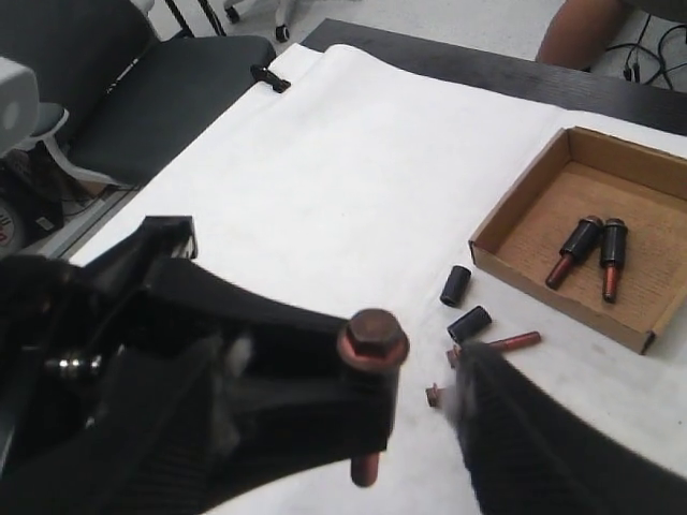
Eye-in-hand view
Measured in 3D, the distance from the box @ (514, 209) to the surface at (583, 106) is 6.4 inches.
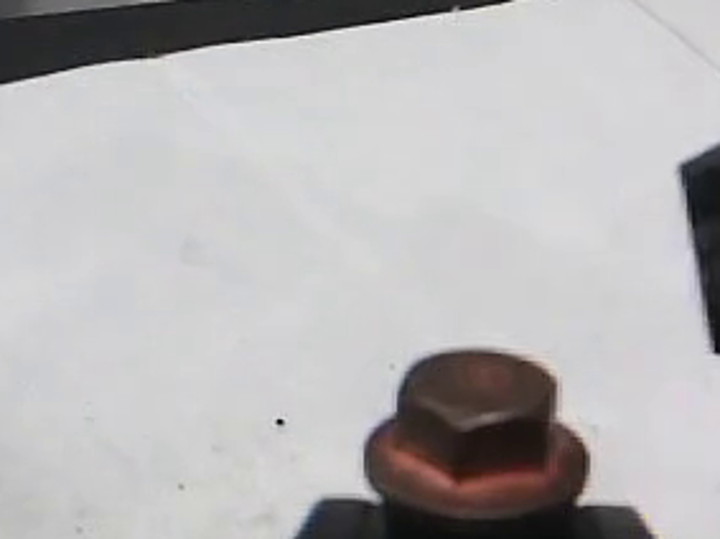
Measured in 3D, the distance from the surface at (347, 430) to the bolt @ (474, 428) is 15.6 inches.
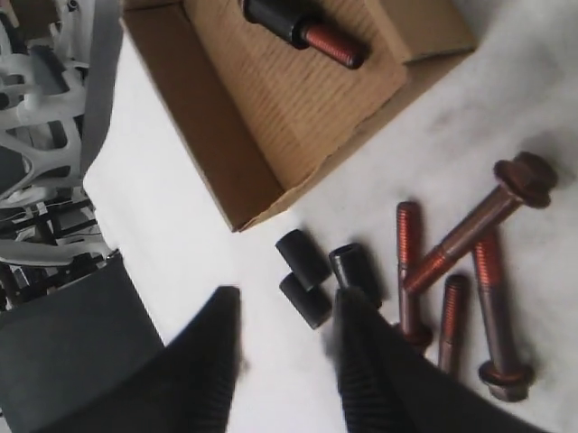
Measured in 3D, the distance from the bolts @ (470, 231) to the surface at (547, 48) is 2.5 inches.
